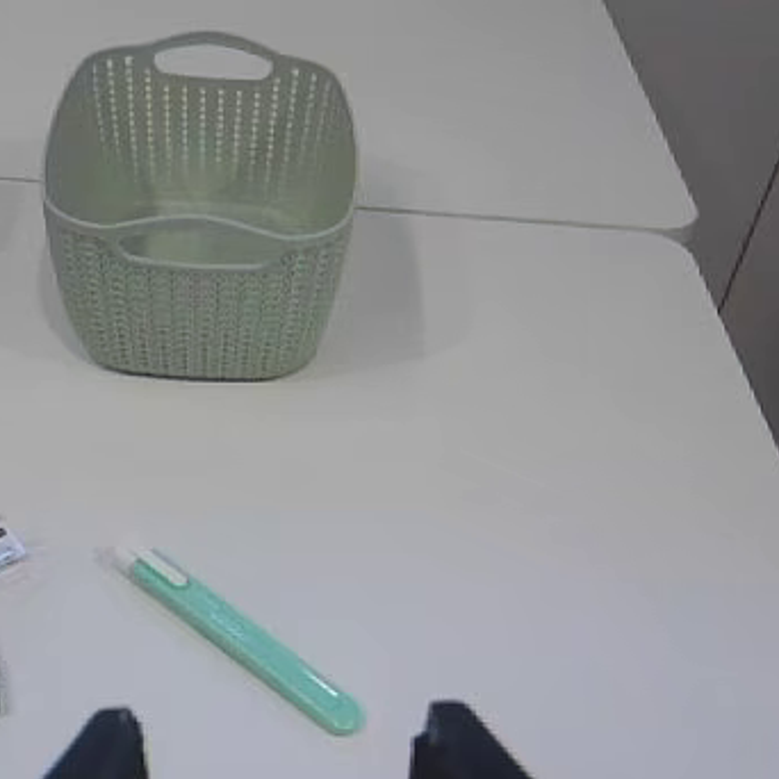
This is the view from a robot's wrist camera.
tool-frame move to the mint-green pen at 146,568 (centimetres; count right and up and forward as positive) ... -5, -14, 31
